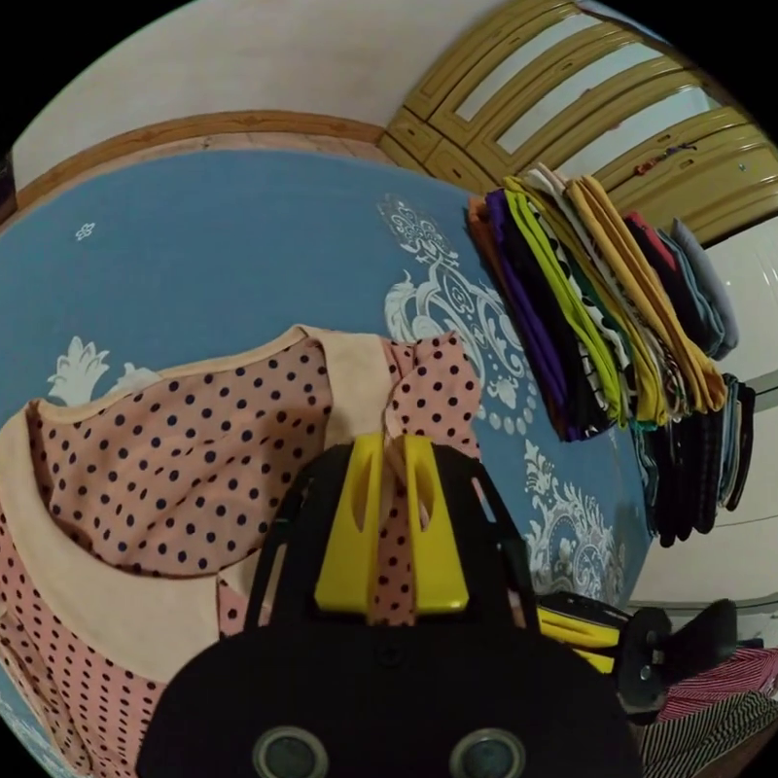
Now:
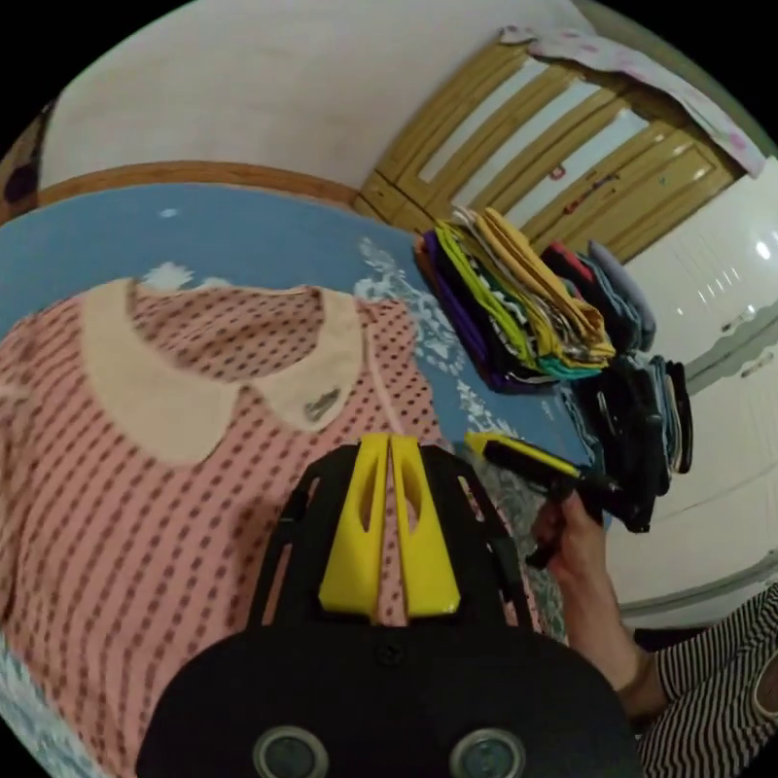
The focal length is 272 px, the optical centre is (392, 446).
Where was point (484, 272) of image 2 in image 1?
[576, 272]
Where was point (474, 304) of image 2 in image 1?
[557, 319]
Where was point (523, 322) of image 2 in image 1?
[625, 365]
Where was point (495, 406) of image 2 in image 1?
[563, 464]
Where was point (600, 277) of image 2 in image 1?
[685, 268]
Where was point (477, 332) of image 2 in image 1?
[556, 361]
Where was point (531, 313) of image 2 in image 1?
[637, 355]
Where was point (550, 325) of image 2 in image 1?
[661, 382]
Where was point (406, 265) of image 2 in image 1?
[458, 241]
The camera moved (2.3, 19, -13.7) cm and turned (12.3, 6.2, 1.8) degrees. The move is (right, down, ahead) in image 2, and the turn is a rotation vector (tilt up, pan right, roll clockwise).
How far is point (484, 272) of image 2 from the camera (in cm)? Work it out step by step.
Match in image 1: (576, 272)
Lens distortion: too large to triangulate
Depth ≈ 50.4 cm
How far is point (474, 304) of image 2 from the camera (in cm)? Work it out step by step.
Match in image 1: (557, 319)
Lens distortion: too large to triangulate
Depth ≈ 52.3 cm
